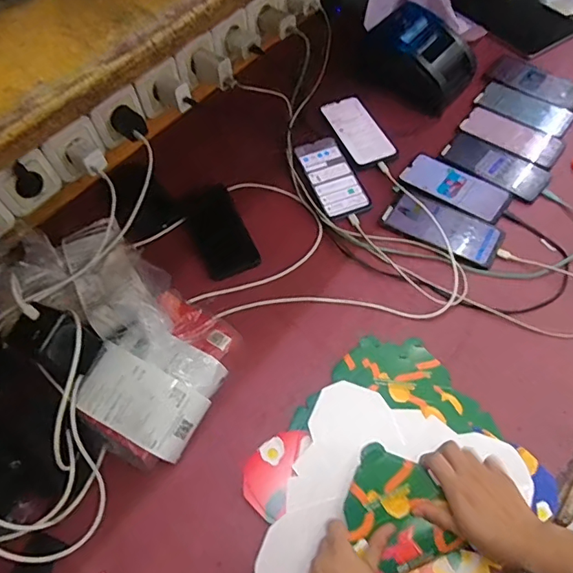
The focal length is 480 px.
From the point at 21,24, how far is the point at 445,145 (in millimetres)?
667

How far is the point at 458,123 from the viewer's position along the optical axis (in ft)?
2.74

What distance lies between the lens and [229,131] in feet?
2.65

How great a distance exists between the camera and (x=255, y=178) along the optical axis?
83.7 centimetres

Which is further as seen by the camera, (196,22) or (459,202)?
(459,202)

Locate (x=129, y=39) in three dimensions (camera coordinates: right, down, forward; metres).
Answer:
(-0.093, -0.146, 0.284)

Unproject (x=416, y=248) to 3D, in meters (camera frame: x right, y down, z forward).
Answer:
(0.189, -0.055, 0.694)

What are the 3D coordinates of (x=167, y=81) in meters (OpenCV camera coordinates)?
(-0.188, -0.323, 0.758)

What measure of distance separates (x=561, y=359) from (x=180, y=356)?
478 mm

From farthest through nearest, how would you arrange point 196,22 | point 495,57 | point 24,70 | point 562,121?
point 495,57 > point 562,121 > point 196,22 > point 24,70

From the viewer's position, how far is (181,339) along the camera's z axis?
0.57 meters

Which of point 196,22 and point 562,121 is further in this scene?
point 562,121

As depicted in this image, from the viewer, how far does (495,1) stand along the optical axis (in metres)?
1.09

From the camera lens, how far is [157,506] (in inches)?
21.28

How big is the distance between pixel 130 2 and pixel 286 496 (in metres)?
0.47

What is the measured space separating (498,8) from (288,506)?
1.16 m

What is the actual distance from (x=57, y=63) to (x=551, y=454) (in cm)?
60.1

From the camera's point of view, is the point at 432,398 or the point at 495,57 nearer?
the point at 432,398

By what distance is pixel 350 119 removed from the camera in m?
0.84

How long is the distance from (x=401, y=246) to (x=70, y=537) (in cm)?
55.2

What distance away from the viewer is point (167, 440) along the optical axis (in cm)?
52.6

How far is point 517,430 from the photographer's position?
0.56 m

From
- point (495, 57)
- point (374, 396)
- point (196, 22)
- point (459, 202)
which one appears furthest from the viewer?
point (495, 57)
